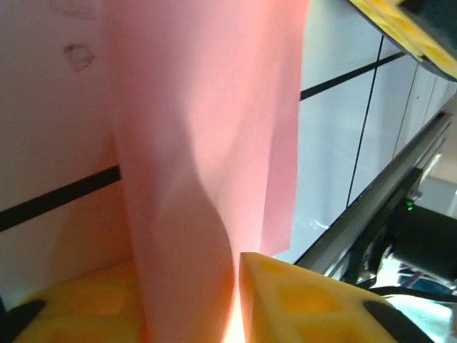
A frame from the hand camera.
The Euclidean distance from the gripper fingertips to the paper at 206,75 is 5.5 cm.
